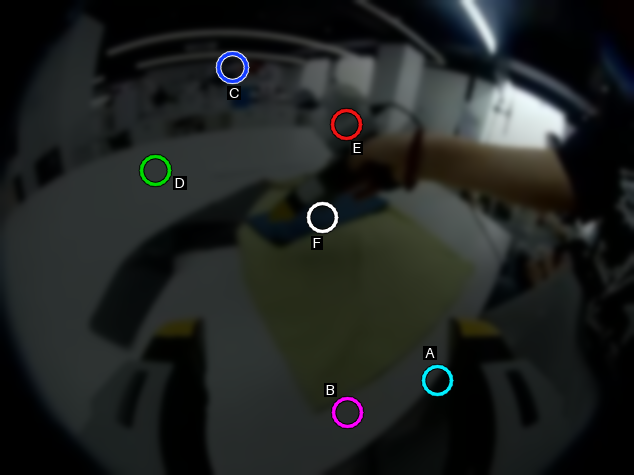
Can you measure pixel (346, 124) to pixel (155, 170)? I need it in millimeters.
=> Somewhere around 599mm.
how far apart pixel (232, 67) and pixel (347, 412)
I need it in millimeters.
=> 6822mm or so.
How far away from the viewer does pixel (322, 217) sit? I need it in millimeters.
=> I'd estimate 389mm.
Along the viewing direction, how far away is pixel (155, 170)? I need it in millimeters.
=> Pixel (155, 170) sits about 464mm away.
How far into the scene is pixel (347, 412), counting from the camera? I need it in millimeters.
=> Around 139mm.
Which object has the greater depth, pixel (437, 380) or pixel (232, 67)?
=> Looks like pixel (232, 67).
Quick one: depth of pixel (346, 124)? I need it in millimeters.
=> About 214mm from the camera.
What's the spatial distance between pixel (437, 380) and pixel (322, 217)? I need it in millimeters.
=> 322mm
